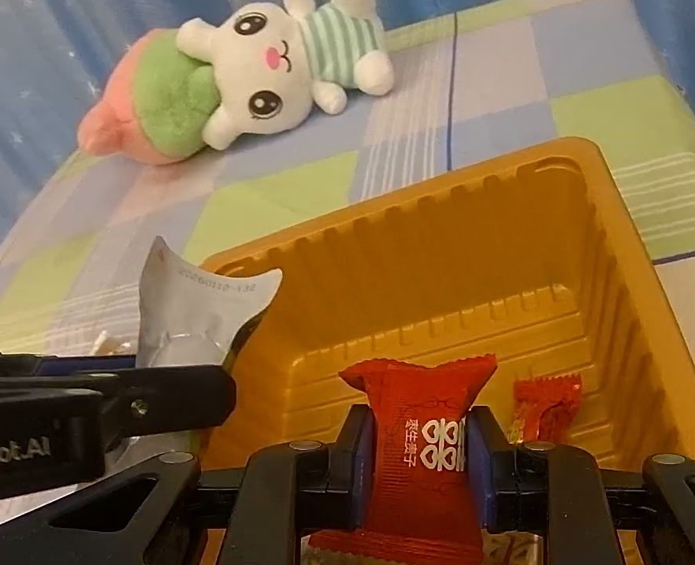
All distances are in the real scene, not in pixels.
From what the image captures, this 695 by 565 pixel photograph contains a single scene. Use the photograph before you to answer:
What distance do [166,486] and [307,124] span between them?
47.4cm

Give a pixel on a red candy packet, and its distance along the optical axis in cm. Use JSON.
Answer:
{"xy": [421, 444], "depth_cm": 13.4}

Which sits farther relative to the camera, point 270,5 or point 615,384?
point 270,5

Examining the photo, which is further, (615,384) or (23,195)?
(23,195)

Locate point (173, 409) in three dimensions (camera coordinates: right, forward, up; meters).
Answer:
(-0.046, 0.148, -0.033)

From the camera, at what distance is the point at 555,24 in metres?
0.47

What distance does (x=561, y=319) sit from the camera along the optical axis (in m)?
0.27

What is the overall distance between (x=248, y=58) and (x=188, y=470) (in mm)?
457

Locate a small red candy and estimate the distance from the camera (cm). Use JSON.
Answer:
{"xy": [544, 404], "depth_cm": 22.3}

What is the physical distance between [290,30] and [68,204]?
38.4 cm

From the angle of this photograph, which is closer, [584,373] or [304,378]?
[584,373]

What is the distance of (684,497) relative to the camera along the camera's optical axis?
70mm

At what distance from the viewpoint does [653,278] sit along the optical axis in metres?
0.18

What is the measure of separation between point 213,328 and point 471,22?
47.4 cm

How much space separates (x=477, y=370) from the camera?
5.76 inches

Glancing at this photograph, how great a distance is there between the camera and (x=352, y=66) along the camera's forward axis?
0.50 m

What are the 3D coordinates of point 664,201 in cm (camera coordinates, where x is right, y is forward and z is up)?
(16.8, 28.3, 4.4)

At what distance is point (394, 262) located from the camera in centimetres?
29.1

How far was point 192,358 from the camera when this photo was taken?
7.44 inches
